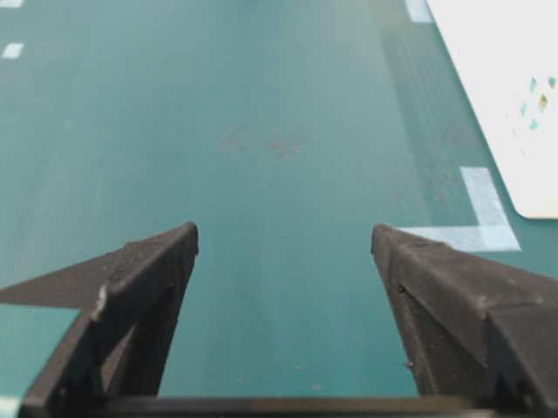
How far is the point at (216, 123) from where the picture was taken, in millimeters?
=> about 373 mm
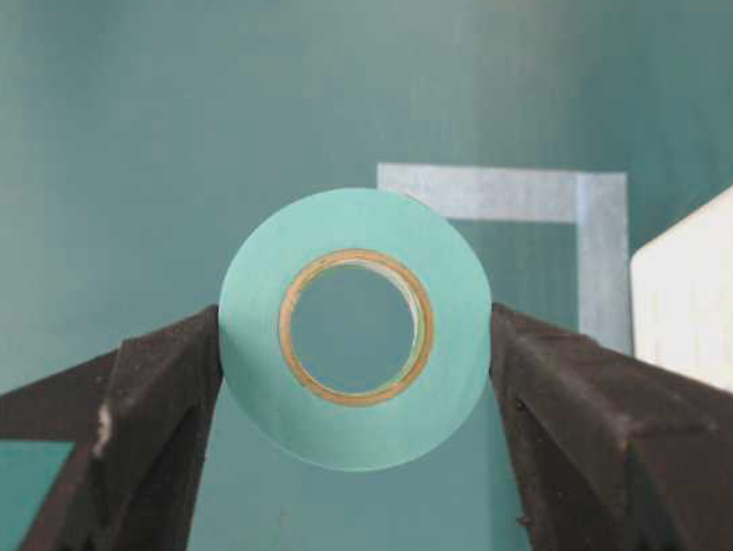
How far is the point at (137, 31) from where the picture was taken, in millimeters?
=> about 294 mm
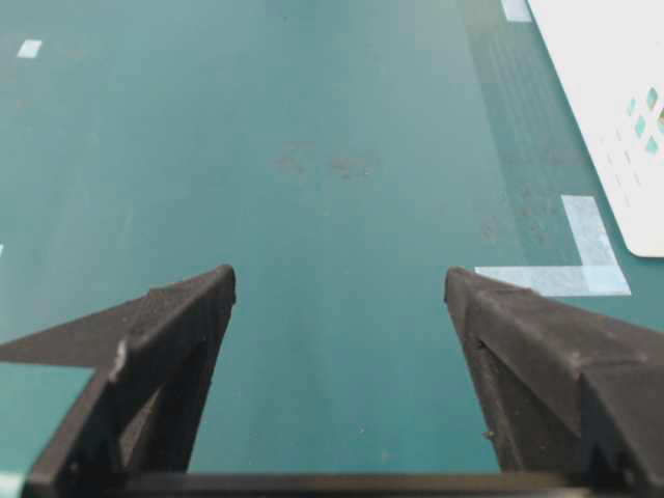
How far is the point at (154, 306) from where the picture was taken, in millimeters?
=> about 118 mm
